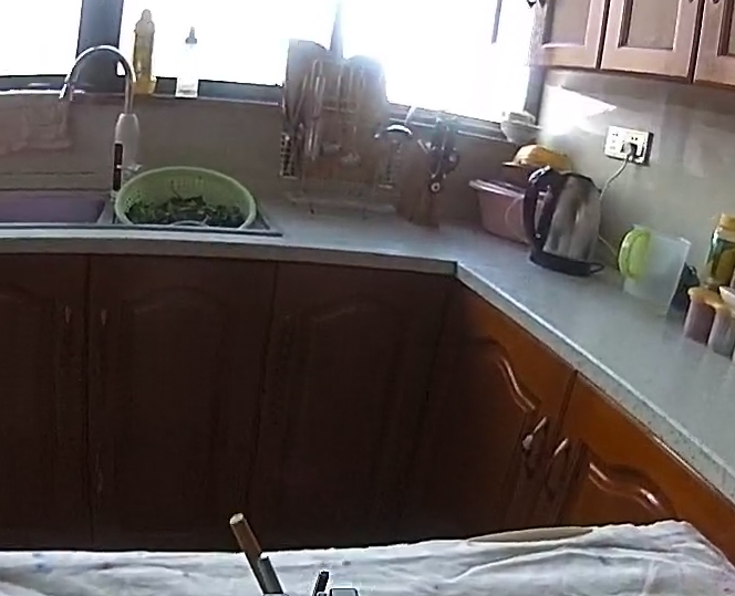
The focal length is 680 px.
By my estimate, the spot at pixel (592, 159) is one hundred eighty-six centimetres from the camera.
The depth of the spot at pixel (661, 134) is one hundred fifty-nine centimetres.
By my estimate, the spot at pixel (111, 131) is one hundred sixty-one centimetres from the camera.
